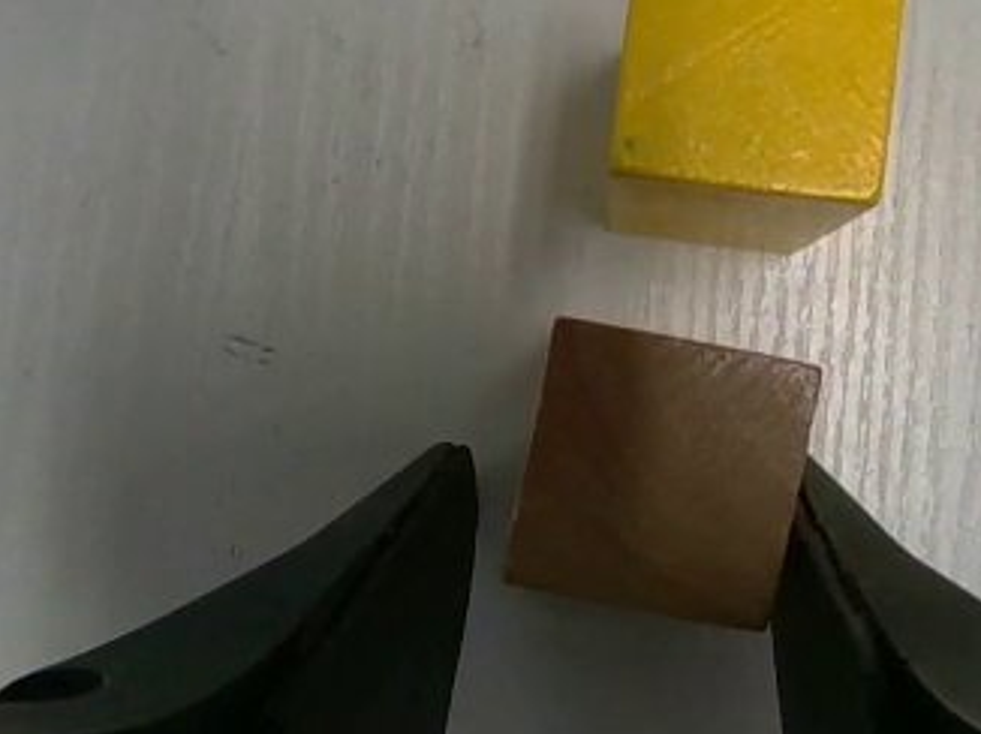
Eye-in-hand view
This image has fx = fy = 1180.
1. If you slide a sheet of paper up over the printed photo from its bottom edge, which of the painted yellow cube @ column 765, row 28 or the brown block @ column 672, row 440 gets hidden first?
the brown block
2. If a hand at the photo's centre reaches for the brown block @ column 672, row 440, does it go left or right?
right
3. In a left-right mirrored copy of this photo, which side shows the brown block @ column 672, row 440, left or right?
left
